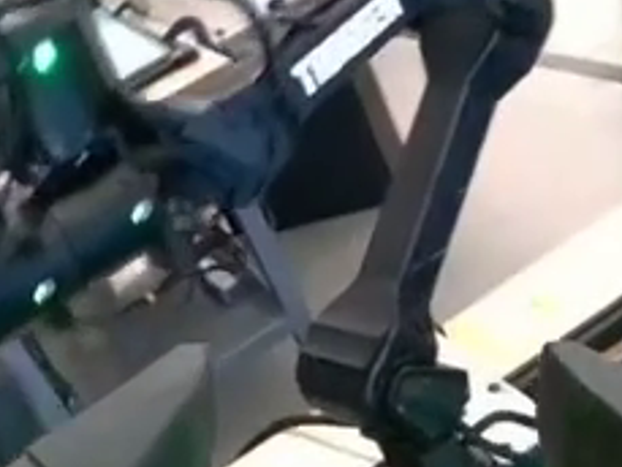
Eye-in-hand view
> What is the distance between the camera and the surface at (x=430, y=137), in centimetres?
56.9 centimetres
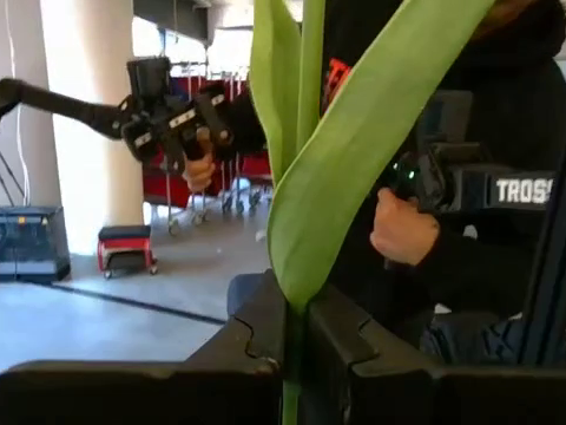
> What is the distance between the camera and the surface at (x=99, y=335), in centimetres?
225.3 centimetres
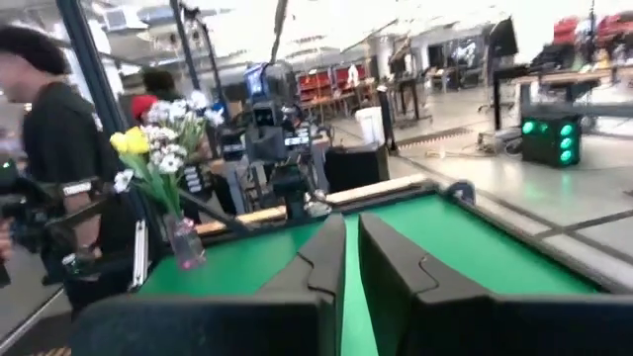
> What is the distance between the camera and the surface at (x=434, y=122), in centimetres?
522.8 centimetres
